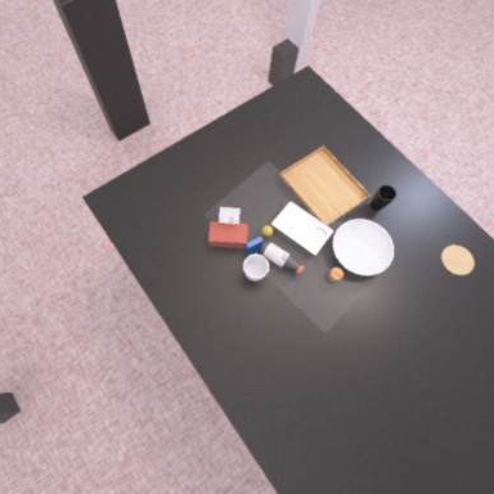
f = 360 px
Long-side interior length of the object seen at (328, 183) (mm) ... 245
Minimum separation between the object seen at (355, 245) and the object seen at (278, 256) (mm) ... 106
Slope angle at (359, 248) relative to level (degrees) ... 0
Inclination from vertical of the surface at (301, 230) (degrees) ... 90
